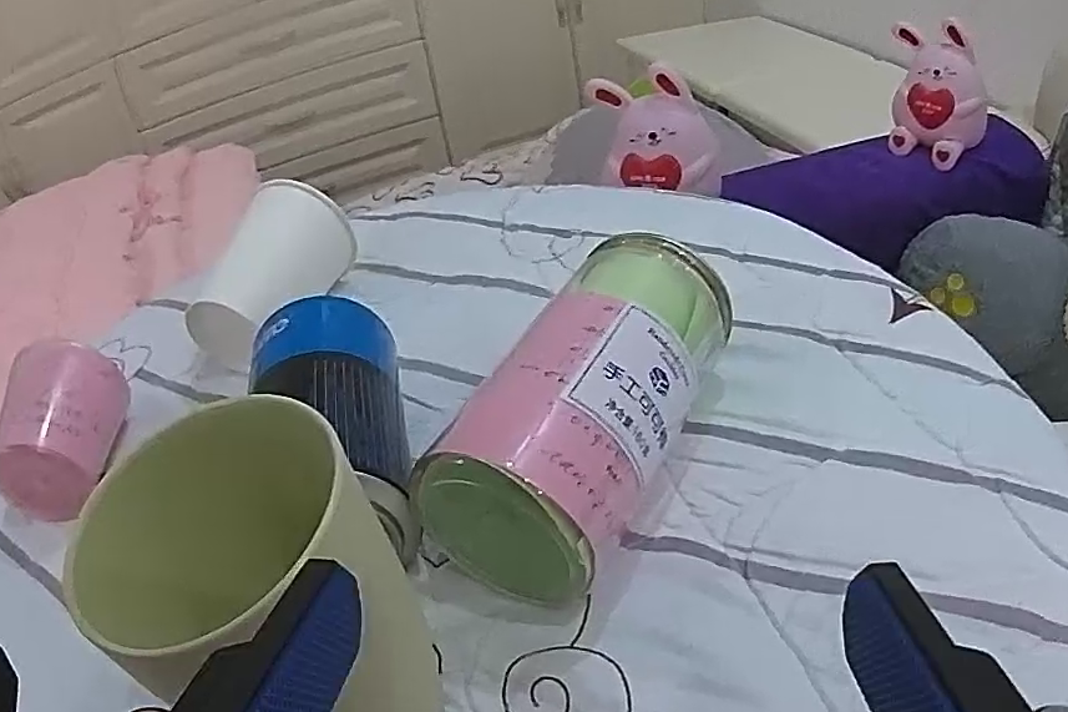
Prompt: What is the depth value of the white paper cup at pixel <289, 248>?
(a) 26.1 cm
(b) 18.5 cm
(c) 36.7 cm
Response: c

Prompt: How wide must the gripper open to fit around the can at pixel <538, 474>?
(a) 6.1 cm
(b) 1.6 cm
(c) 0.8 cm
(d) 3.1 cm
Response: a

Prompt: Not the pixel distance, the real one: how far is the white paper cup at pixel <289, 248> from the green lid at pixel <497, 530>?
(a) 10.4 cm
(b) 5.0 cm
(c) 21.8 cm
(d) 2.4 cm
Response: c

Prompt: Could you figure out which of the pale green cup at pixel <200, 530> and the green lid at pixel <497, 530> is farther away?
(a) the green lid
(b) the pale green cup
Response: a

